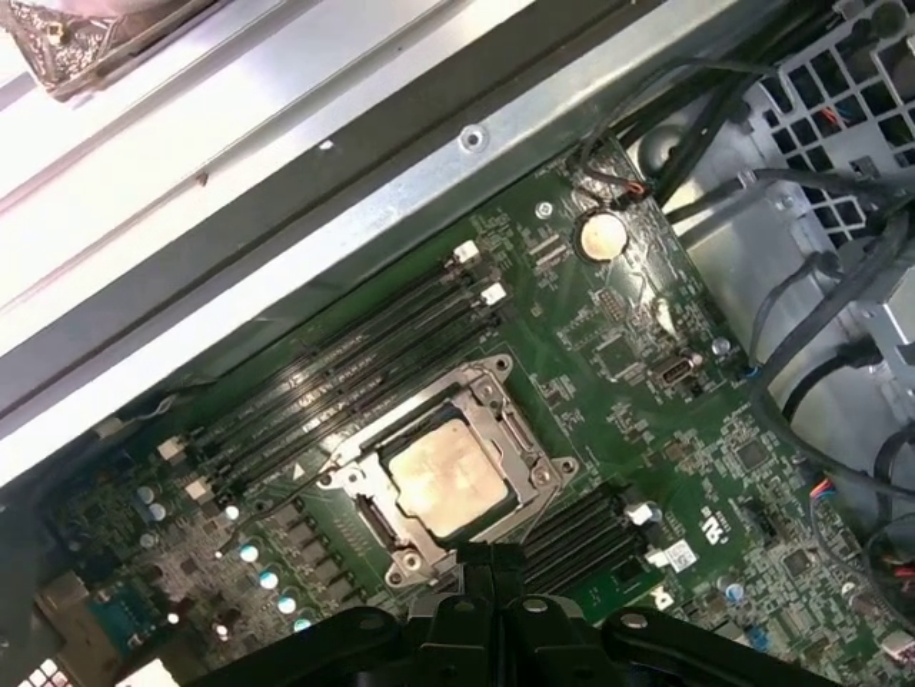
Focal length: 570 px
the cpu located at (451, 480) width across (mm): 44
